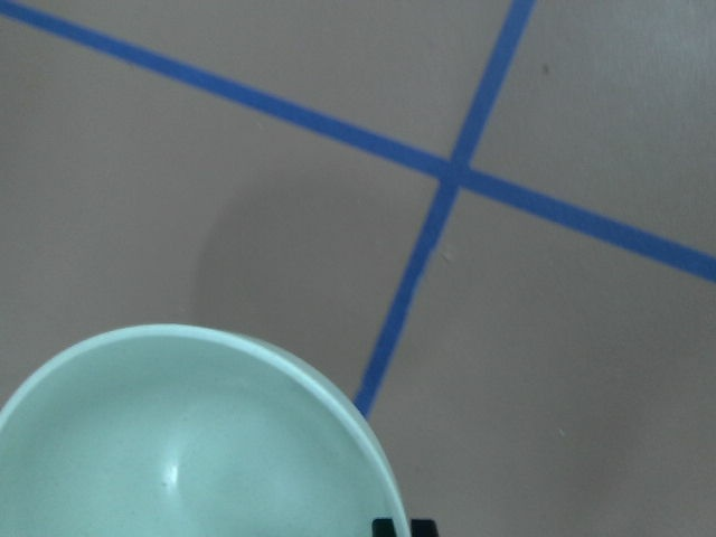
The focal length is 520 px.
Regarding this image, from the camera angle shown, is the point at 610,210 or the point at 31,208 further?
the point at 31,208

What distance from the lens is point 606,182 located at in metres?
0.26

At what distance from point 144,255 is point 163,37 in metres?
0.14

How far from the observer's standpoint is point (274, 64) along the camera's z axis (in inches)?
11.73

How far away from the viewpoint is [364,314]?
0.29 meters

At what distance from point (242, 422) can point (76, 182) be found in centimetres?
23.3

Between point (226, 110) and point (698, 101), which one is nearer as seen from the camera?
point (698, 101)

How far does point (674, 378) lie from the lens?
0.822 feet

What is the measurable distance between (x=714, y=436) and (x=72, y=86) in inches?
16.58

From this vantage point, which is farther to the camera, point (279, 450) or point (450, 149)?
point (450, 149)

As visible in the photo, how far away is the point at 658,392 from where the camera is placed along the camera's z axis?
0.829 feet

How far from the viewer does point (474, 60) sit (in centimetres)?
26.8

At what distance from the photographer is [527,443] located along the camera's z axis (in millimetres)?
270

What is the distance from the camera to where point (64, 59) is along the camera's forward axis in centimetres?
33.9

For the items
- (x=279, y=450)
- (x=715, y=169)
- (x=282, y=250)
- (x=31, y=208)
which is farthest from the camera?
(x=31, y=208)

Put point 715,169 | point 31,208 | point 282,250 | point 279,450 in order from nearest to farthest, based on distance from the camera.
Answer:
point 279,450
point 715,169
point 282,250
point 31,208

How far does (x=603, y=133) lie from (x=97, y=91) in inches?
11.95

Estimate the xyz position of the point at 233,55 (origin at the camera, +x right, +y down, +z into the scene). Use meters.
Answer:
(-0.074, -0.125, 0.305)

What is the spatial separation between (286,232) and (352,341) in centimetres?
7.4

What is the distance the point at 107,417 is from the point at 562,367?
0.688 feet

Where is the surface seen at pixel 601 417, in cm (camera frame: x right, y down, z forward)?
(12.3, 7.6, 26.0)

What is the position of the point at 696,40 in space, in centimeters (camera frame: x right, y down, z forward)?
(16.1, -10.8, 24.4)

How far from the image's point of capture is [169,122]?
31.9 cm
